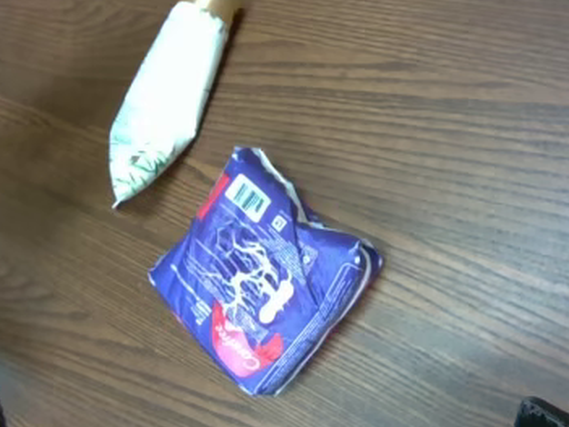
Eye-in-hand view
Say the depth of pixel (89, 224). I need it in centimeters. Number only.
48.7
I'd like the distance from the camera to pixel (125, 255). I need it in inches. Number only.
18.3
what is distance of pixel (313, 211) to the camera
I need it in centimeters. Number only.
40.4
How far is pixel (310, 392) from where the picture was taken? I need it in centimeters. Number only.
37.7
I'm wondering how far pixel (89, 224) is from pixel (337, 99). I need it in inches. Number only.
10.1
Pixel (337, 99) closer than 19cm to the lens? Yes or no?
No.
